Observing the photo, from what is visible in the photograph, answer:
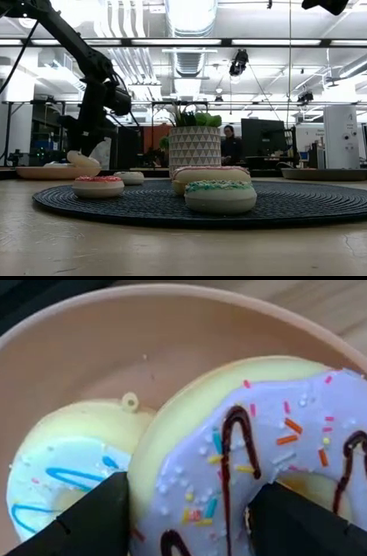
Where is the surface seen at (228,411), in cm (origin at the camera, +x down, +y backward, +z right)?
(-0.1, -8.7, 1.0)

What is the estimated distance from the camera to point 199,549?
0.296ft

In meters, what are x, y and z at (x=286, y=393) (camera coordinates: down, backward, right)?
(-0.006, -0.089, 0.024)

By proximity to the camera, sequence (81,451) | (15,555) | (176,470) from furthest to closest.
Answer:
(81,451), (176,470), (15,555)

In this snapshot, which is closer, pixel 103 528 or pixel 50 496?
pixel 103 528

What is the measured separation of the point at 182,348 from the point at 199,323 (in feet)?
0.047

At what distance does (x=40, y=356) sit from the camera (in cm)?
13.5

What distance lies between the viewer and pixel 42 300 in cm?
12.8

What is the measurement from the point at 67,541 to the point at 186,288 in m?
0.077

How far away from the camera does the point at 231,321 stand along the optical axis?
117mm

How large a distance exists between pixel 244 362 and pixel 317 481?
0.035 metres

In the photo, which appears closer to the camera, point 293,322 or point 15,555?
point 15,555

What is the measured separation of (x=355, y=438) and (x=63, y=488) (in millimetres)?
92

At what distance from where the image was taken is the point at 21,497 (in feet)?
0.439

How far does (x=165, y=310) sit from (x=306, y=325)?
42 millimetres

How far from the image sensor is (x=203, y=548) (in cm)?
9.0

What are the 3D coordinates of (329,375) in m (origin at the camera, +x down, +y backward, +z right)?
(-0.010, -0.092, 0.034)

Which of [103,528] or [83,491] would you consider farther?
[83,491]

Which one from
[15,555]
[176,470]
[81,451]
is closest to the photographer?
[15,555]

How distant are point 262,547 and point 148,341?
0.076 m

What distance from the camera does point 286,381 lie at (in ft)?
0.295

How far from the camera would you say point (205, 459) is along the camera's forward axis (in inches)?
3.41

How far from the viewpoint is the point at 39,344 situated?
0.130 meters
